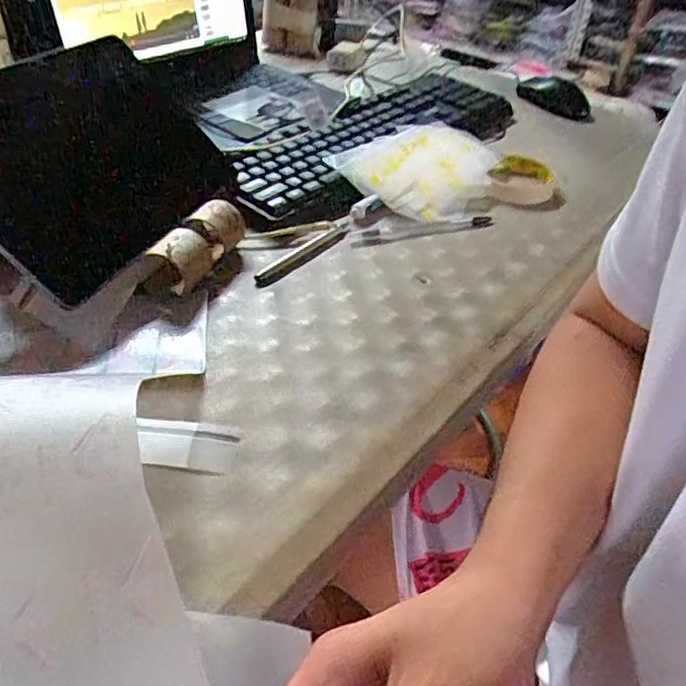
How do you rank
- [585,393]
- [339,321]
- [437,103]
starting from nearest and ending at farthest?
[585,393], [339,321], [437,103]

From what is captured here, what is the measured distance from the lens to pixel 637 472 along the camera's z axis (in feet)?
0.98

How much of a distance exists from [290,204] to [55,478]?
15.36 inches

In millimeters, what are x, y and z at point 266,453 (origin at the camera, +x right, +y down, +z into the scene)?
(-46, 67, 371)

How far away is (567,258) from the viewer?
57.7 cm

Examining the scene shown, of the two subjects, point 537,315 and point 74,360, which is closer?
point 74,360

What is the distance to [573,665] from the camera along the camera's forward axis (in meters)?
0.31

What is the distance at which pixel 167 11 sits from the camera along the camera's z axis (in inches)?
32.21

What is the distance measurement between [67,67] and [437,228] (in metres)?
0.38

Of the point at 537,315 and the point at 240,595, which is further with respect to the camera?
the point at 537,315

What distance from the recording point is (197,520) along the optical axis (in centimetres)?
32.9

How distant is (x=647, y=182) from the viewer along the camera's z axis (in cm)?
32.4

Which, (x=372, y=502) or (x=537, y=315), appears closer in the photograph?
(x=372, y=502)

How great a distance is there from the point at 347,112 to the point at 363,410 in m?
0.47

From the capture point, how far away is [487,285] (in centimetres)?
53.6

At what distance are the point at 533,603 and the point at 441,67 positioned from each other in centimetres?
92.0

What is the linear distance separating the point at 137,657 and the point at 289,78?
0.85 metres

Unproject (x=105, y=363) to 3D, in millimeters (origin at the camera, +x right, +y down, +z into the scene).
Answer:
(-162, 14, 417)

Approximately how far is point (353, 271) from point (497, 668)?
38.1 cm

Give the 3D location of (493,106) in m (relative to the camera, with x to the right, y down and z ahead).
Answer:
(0.202, -0.317, 0.820)

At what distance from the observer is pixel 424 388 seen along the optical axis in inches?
16.72

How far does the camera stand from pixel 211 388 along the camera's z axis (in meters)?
0.41

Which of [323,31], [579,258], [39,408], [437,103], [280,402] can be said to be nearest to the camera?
[39,408]
